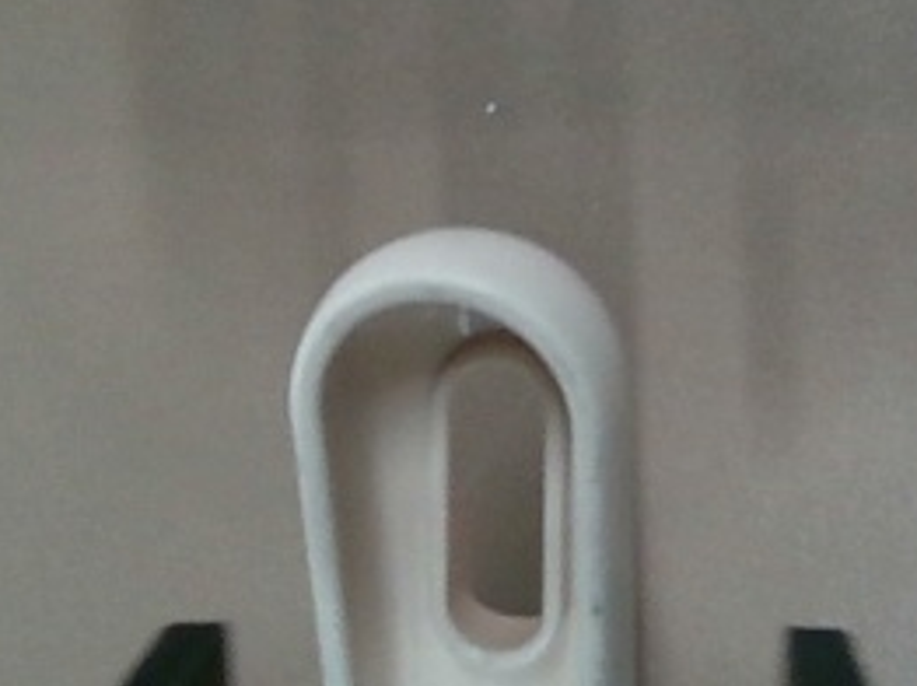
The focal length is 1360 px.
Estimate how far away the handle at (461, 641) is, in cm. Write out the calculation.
True size ≈ 3.0 cm
Edge pixels: (322, 645), (630, 637)
Size in pixels = √((630 - 322)² + (645 - 637)²) = 308 px
Distance from the camera = focal length · true size / size in pixels = 1360 · 3.0 / 308 = 13.2 cm
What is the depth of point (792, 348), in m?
0.211
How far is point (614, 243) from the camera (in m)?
0.216
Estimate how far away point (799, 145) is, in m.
0.210
